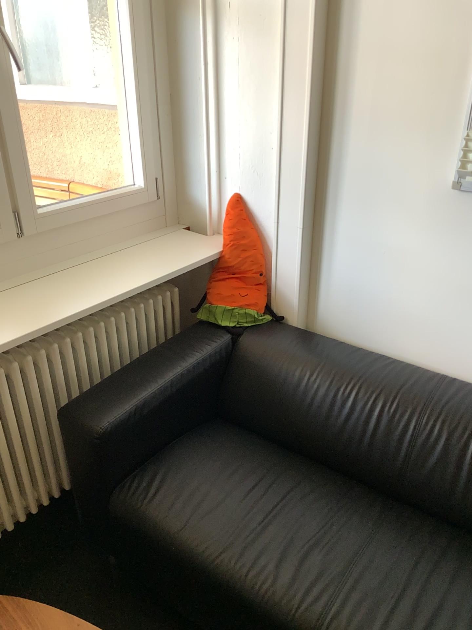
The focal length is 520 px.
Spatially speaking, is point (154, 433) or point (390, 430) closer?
point (390, 430)

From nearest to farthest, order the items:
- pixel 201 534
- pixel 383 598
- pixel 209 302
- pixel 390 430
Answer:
pixel 383 598
pixel 201 534
pixel 390 430
pixel 209 302

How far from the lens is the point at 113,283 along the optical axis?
171cm

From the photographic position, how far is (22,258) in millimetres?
1745

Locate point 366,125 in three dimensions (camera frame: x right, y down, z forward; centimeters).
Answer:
(41, -57, 162)

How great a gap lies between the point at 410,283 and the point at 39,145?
2120 millimetres

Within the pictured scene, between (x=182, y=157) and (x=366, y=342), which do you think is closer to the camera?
(x=366, y=342)

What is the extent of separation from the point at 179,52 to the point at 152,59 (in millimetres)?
120

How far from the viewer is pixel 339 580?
1.28 m

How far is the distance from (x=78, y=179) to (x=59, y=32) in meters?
0.67

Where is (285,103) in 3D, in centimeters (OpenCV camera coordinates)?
(16, -66, 169)

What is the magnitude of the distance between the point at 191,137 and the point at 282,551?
1490 mm

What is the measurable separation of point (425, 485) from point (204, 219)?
1.26m

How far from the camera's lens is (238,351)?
1.89 metres

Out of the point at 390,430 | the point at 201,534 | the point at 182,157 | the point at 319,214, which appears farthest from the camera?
the point at 182,157

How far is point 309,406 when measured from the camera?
173 cm

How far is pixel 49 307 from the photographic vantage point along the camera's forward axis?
154 cm

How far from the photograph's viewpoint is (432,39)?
1408mm

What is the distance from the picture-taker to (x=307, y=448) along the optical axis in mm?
1734

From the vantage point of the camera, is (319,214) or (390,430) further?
(319,214)

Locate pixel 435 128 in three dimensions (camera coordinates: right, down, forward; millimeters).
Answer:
(570, -513, 1484)

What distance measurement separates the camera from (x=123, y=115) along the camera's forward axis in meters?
2.02

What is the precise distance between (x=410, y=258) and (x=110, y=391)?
1121 mm
